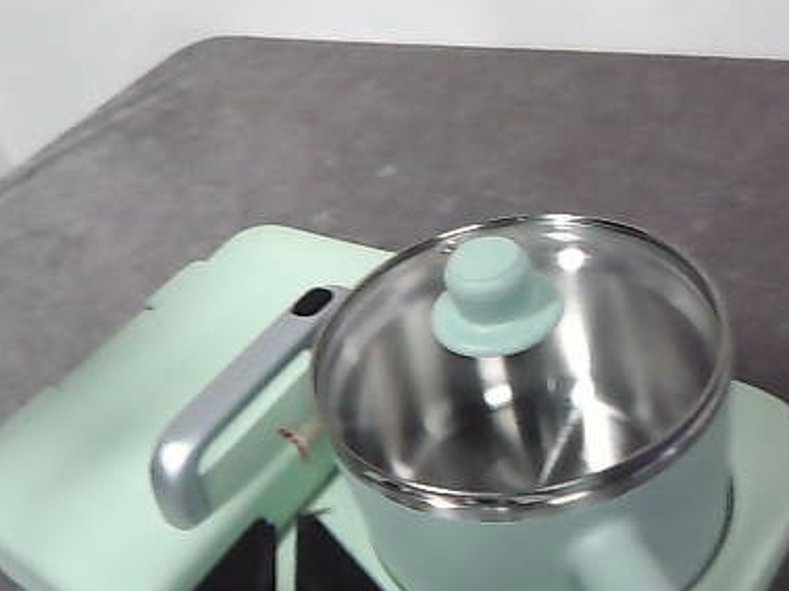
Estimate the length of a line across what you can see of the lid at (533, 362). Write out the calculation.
Physical span ≈ 15.3 cm
Edge pixels: (321, 413), (722, 317)
Apparent span = √((722 − 321)² + (413 − 317)²) = 412 px
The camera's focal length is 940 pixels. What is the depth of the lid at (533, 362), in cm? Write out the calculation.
Distance from the camera = focal length × physical span ÷ apparent span = 940 × 15.3 ÷ 412 = 34.9 cm
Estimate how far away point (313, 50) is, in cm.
100.5
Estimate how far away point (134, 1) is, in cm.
120.4
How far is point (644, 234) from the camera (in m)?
0.38
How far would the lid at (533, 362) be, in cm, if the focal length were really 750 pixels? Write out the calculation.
Distance from the camera = focal length × physical span ÷ apparent span = 750 × 15.3 ÷ 412 = 27.9 cm
